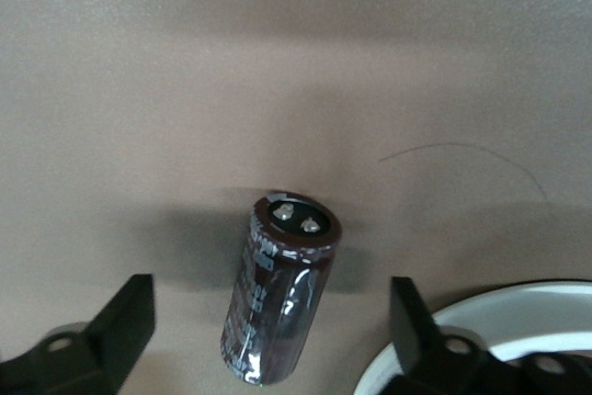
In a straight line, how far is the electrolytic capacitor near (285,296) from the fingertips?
My estimate: 35 mm.

